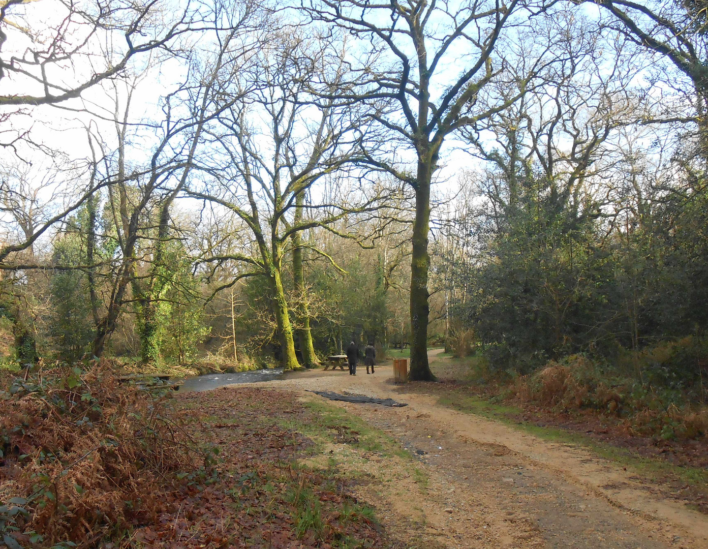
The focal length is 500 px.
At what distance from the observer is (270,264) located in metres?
25.6

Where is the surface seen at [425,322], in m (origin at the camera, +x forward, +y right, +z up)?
(17.58, 2.48, -1.65)

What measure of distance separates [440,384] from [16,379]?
523 inches

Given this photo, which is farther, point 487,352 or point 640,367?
point 487,352

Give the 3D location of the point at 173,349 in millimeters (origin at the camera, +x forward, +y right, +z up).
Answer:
(27828, -9972, -4160)

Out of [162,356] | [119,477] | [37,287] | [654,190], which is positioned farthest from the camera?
[162,356]

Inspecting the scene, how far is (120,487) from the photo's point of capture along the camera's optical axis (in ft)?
14.5

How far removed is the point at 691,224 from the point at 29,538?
35.3 feet

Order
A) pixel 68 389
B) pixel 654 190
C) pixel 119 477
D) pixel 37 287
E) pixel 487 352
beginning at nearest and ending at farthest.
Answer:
pixel 119 477
pixel 68 389
pixel 654 190
pixel 487 352
pixel 37 287

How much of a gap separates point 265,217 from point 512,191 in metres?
15.3

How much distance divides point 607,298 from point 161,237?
1277 centimetres

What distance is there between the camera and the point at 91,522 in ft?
12.5

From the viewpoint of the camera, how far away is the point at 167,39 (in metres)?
11.1

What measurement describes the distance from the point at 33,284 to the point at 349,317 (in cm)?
2080

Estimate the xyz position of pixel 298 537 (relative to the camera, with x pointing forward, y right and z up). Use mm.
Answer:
(4645, -514, -2419)

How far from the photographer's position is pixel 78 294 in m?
22.1

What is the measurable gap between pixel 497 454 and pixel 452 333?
2489 cm

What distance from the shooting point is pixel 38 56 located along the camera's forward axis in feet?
31.4

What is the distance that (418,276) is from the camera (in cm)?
1742

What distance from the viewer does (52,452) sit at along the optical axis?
442cm

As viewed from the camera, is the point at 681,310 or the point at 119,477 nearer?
the point at 119,477

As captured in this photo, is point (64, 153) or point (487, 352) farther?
point (487, 352)

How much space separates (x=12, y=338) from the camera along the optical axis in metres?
27.9
